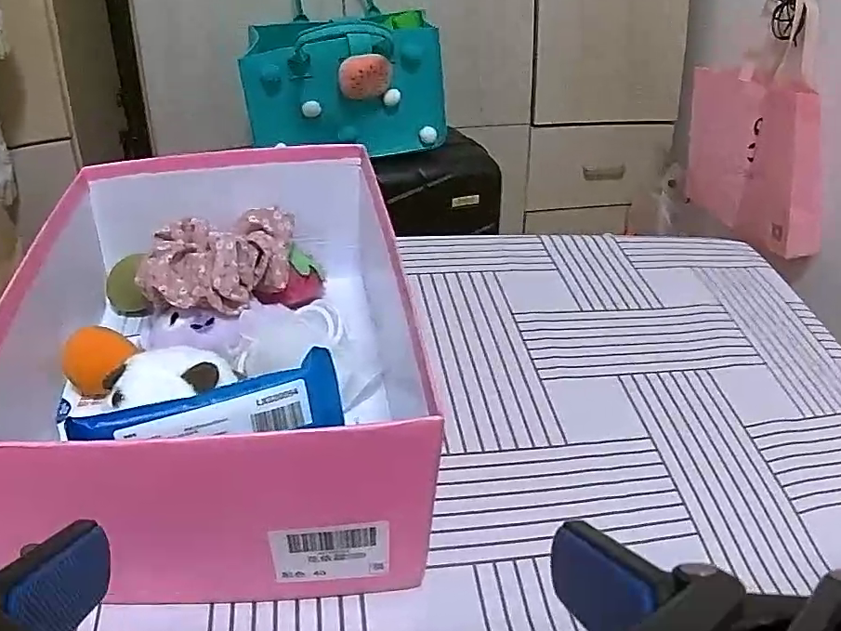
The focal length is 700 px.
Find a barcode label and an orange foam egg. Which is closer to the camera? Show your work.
Barcode label: pixel (327, 553), depth ≈ 28.7 cm
Orange foam egg: pixel (95, 351), depth ≈ 38.1 cm
Compare the depths: 28.7 < 38.1
Closer to the camera: barcode label
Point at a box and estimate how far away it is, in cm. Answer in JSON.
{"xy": [302, 511], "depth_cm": 26.9}
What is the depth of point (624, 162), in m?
1.304
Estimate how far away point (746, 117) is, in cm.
93.3
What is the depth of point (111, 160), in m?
1.364
